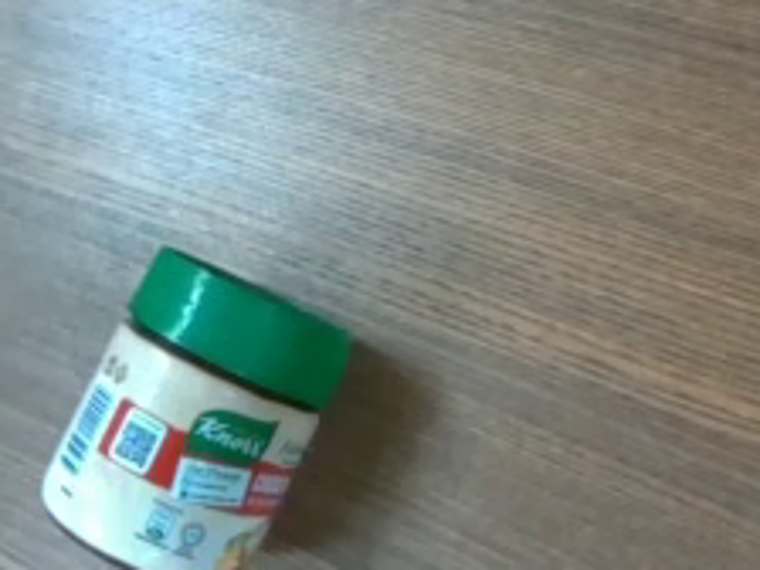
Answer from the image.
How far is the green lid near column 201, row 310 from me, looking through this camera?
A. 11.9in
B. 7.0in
A
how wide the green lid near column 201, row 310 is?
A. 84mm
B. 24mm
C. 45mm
B
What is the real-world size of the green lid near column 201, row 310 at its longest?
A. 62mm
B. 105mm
A
